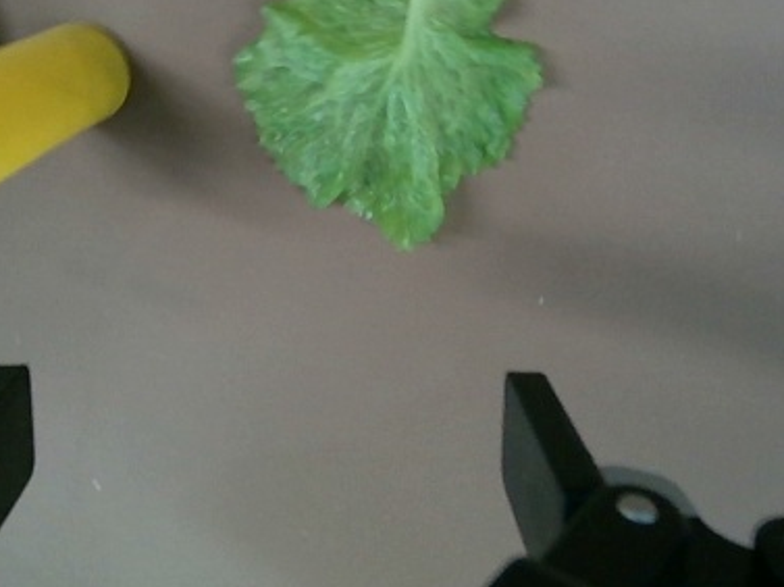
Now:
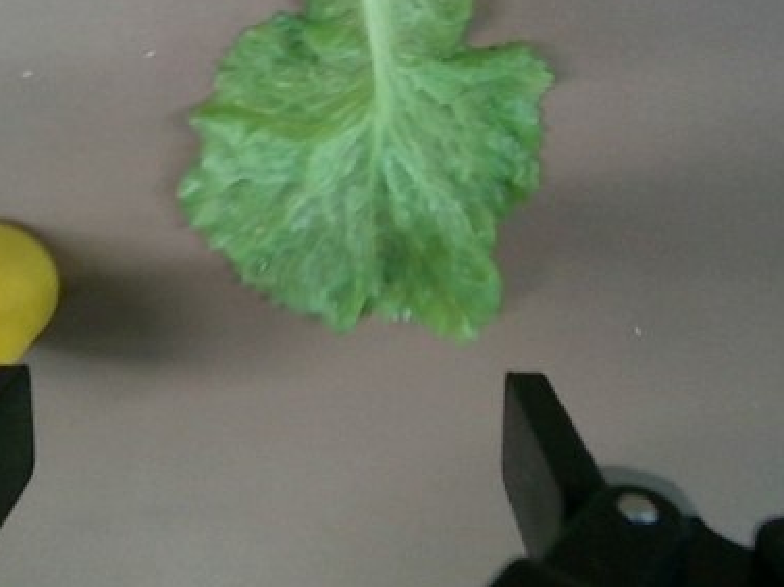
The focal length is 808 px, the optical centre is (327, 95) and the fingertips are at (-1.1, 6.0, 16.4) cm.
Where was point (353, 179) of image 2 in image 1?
[363, 98]
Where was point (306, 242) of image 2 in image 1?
[314, 131]
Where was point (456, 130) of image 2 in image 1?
[457, 92]
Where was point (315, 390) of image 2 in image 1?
[283, 243]
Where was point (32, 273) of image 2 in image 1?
[112, 75]
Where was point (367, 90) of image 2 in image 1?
[398, 36]
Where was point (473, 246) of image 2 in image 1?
[431, 181]
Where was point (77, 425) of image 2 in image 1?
[106, 197]
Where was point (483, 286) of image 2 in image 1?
[427, 213]
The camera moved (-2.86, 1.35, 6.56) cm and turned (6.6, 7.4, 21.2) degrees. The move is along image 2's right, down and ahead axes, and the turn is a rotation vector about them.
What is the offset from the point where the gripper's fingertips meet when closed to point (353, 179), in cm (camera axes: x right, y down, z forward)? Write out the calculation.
In image 1: (363, 98)
Lens distortion: small
With the camera's turn undone = (363, 98) rotated by (-6.6, -7.4, -21.2) degrees = (276, 195)
Shift in x = 276 - 353 = -77 px
Pixels from centre = 276 - 327 = -51 px
Depth = (focal length · move right - pixels from centre · move ahead) / shift = (808 · (-2.86) - (-51) · 6.56) / (-77) = (-2310.88 - (-334.56)) / (-77) = -1976.32 / (-77) = 25.7 cm
Right of the camera = (x - centre x) · depth / focal length = (353 - 327) · 25.7 / 808 = 0.8 cm
Down from the camera = (y - centre y) · depth / focal length = (179 - 95) · 25.7 / 808 = 2.7 cm
From the fingertips = (right, down, depth) - fingertips = (0.8, 2.7, 25.7) - (-1.1, 6.0, 16.4) = (1.9, -3.3, 9.3) cm
Between the fingers? no
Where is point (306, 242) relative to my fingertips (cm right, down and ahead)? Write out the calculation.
In image 1: (314, 131)
Lens distortion: small
With the camera's turn undone = (314, 131) rotated by (-6.6, -7.4, -21.2) degrees = (242, 246)
Shift in x = 242 - 306 = -64 px
Pixels from centre = 242 - 327 = -85 px
Depth = (focal length · move right - pixels from centre · move ahead) / shift = (808 · (-2.86) - (-85) · 6.56) / (-64) = (-2310.88 - (-557.6)) / (-64) = -1753.28 / (-64) = 27.4 cm
Right of the camera = (x - centre x) · depth / focal length = (306 - 327) · 27.4 / 808 = -0.7 cm
Down from the camera = (y - centre y) · depth / focal length = (242 - 95) · 27.4 / 808 = 5.0 cm
From the fingertips = (right, down, depth) - fingertips = (-0.7, 5.0, 27.4) - (-1.1, 6.0, 16.4) = (0.4, -1.0, 11.0) cm
Between the fingers? no
